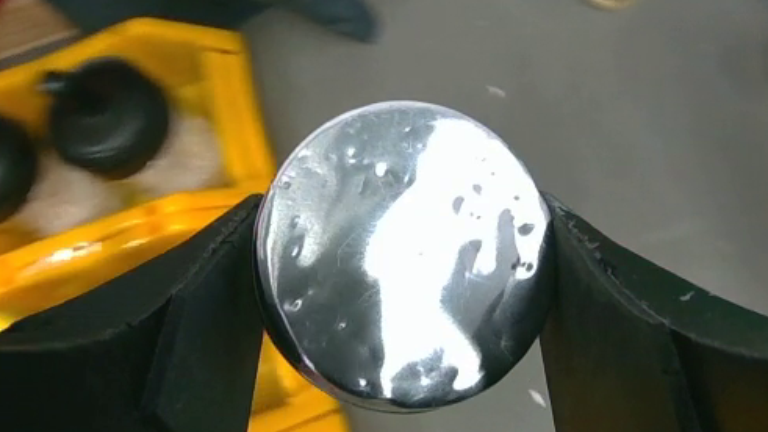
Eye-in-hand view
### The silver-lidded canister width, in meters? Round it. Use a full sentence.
Edge to edge, the silver-lidded canister spans 0.06 m.

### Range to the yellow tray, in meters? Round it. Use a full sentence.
The yellow tray lies at roughly 0.38 m from the camera.

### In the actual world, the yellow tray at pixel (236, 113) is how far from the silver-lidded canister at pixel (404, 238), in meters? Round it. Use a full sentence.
Taking depth into account, the yellow tray and the silver-lidded canister are 0.28 m apart.

